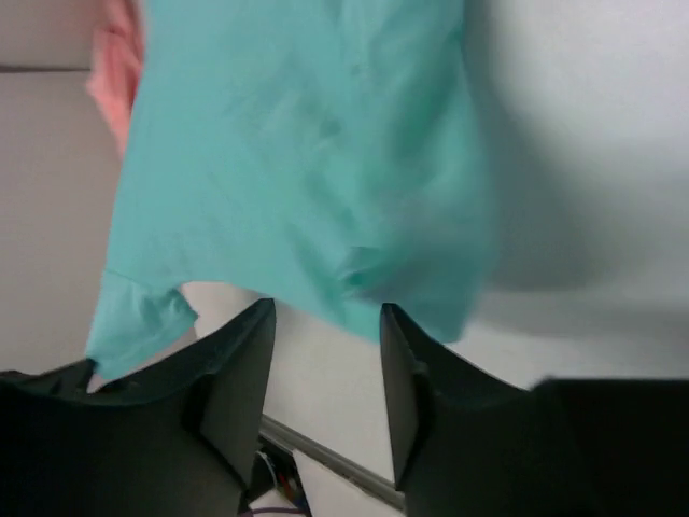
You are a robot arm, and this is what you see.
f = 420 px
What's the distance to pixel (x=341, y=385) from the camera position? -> about 45.4 centimetres
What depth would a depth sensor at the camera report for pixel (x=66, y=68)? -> about 79.1 centimetres
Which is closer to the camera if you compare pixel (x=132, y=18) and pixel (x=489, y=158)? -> pixel (x=489, y=158)
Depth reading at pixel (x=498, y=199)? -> about 24.2 centimetres
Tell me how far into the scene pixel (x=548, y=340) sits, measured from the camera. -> about 24.1 centimetres
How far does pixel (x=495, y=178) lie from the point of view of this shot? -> about 24.0 centimetres
